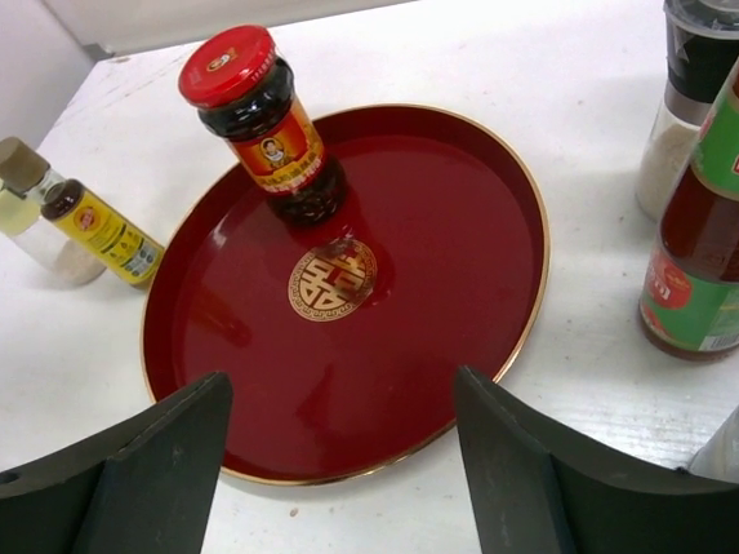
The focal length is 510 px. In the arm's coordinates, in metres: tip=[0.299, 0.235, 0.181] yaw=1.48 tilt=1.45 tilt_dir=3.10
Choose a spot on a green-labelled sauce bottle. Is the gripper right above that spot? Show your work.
Green-labelled sauce bottle: at (711, 218)
Spot straight below the gripper: (457, 497)
Error right in the picture ≈ 0.123 m
Error up in the picture ≈ 0.061 m
Picture right, in the arm's axes = (cos(yaw), sin(yaw)) = (cos(1.48), sin(1.48)) = (0.091, 0.996)
Picture up, in the arm's axes = (-sin(yaw), cos(yaw)) = (-0.996, 0.091)
Move = error right × picture right + error up × picture up = 0.123 × (0.091, 0.996) + 0.061 × (-0.996, 0.091) = (-0.050, 0.128) m
Target = tip + move = (0.299, 0.235) + (-0.050, 0.128) = (0.249, 0.363) m
Length of the move = √((-0.050)² + 0.128²) = 0.137 m
Lined up (within 0.02 m)? 0.137 ≥ 0.02, so no
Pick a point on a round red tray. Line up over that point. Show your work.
Round red tray: at (459, 258)
Spot straight below the gripper: (457, 497)
Error right in the picture ≈ 0.020 m
Error up in the picture ≈ 0.150 m
Picture right, in the arm's axes = (cos(yaw), sin(yaw)) = (cos(1.48), sin(1.48)) = (0.091, 0.996)
Picture up, in the arm's axes = (-sin(yaw), cos(yaw)) = (-0.996, 0.091)
Move = error right × picture right + error up × picture up = 0.020 × (0.091, 0.996) + 0.150 × (-0.996, 0.091) = (-0.148, 0.034) m
Target = tip + move = (0.299, 0.235) + (-0.148, 0.034) = (0.151, 0.269) m
Length of the move = √((-0.148)² + 0.034²) = 0.152 m
Lined up already (within 0.02 m)? 0.152 ≥ 0.02, so no
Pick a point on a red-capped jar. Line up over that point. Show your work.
Red-capped jar: at (256, 123)
Spot straight below the gripper: (457, 497)
Error right in the picture ≈ -0.078 m
Error up in the picture ≈ 0.207 m
Picture right, in the arm's axes = (cos(yaw), sin(yaw)) = (cos(1.48), sin(1.48)) = (0.091, 0.996)
Picture up, in the arm's axes = (-sin(yaw), cos(yaw)) = (-0.996, 0.091)
Move = error right × picture right + error up × picture up = -0.078 × (0.091, 0.996) + 0.207 × (-0.996, 0.091) = (-0.213, -0.059) m
Target = tip + move = (0.299, 0.235) + (-0.213, -0.059) = (0.086, 0.176) m
Length of the move = √((-0.213)² + (-0.059)²) = 0.221 m
Lined up already (within 0.02 m)? 0.221 ≥ 0.02, so no
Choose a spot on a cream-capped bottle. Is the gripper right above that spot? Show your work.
Cream-capped bottle: at (21, 226)
Spot straight below the gripper: (457, 497)
Error right in the picture ≈ -0.322 m
Error up in the picture ≈ 0.225 m
Picture right, in the arm's axes = (cos(yaw), sin(yaw)) = (cos(1.48), sin(1.48)) = (0.091, 0.996)
Picture up, in the arm's axes = (-sin(yaw), cos(yaw)) = (-0.996, 0.091)
Move = error right × picture right + error up × picture up = -0.322 × (0.091, 0.996) + 0.225 × (-0.996, 0.091) = (-0.253, -0.300) m
Target = tip + move = (0.299, 0.235) + (-0.253, -0.300) = (0.046, -0.065) m
Length of the move = √((-0.253)² + (-0.300)²) = 0.392 m
Lined up (within 0.02 m)? 0.392 ≥ 0.02, so no
